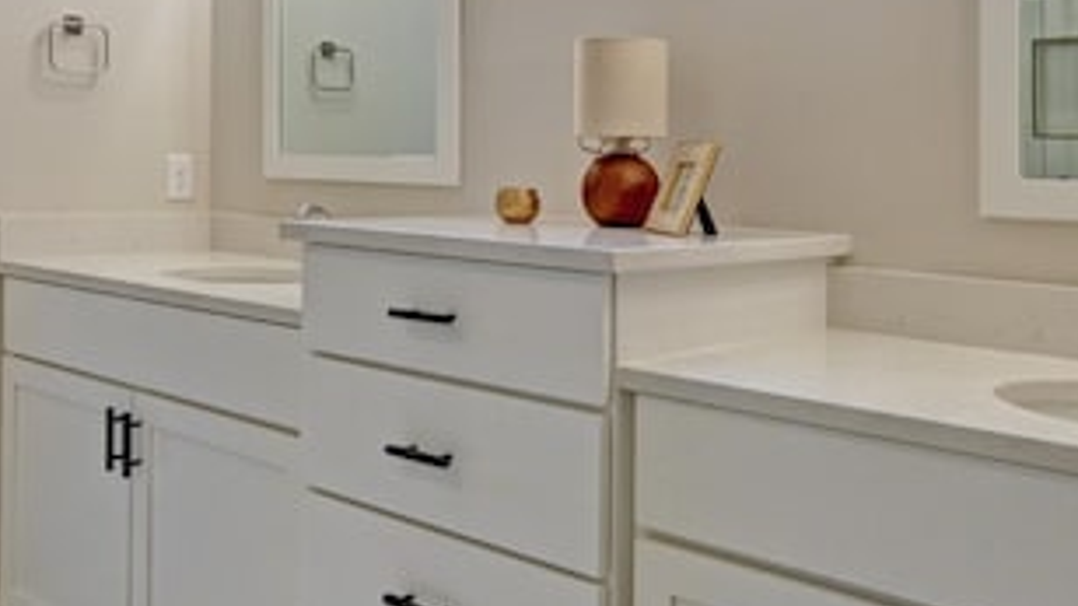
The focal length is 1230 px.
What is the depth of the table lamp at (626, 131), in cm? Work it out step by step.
Edge pixels: (622, 37), (622, 228)
True size ≈ 30.7 cm
Size in the image = 228 - 37 = 191 px
Depth = focal length * true size / size in the image = 1230 * 30.7 / 191 = 197.7 cm
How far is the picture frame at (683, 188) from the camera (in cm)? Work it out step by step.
Edge pixels: (683, 143), (683, 236)
True size ≈ 14.1 cm
Size in the image = 236 - 143 = 93 px
Depth = focal length * true size / size in the image = 1230 * 14.1 / 93 = 186.5 cm
